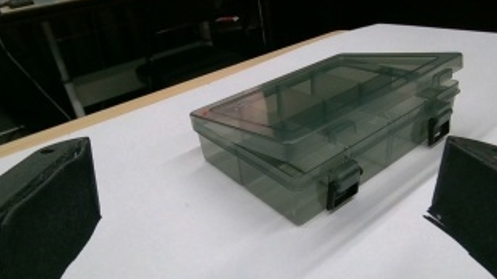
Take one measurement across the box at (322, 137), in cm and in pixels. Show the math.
True span: about 20.9 cm
Edges: (228, 174), (458, 84)
Span in pixels = sqrt((458 - 228)^2 + (174 - 84)^2) = 247 px
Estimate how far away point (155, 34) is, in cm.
115.3
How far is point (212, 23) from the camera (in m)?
1.773
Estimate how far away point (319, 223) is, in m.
0.232
